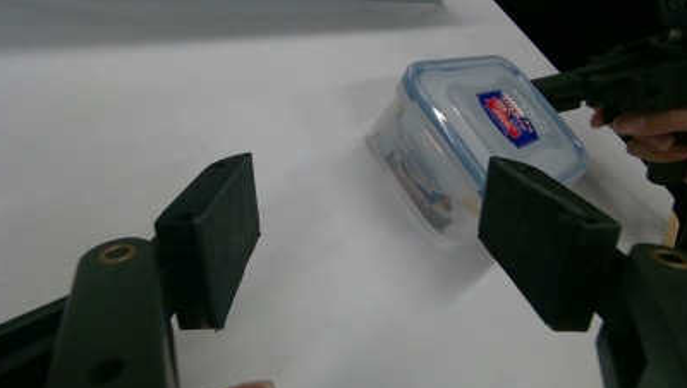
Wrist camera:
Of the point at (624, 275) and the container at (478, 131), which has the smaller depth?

It's the point at (624, 275).

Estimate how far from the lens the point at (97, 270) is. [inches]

The point at (97, 270) sits about 2.6in away.

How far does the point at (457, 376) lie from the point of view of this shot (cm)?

Depth: 16.4cm.

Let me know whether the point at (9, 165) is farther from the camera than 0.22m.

No.

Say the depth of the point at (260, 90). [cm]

About 19.7cm.

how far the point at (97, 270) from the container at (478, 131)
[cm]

16.6cm

